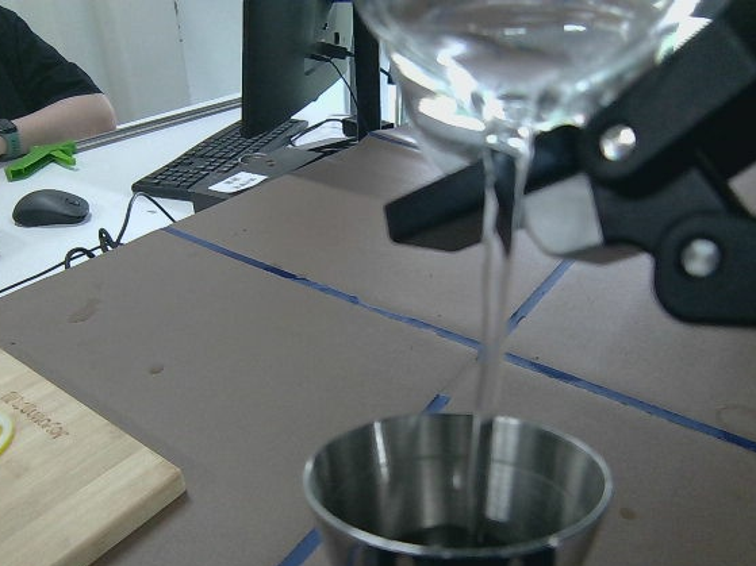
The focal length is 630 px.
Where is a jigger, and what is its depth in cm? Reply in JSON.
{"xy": [459, 553], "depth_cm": 8.4}
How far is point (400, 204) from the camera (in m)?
0.116
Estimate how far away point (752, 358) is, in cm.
50.7
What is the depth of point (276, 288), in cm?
59.1
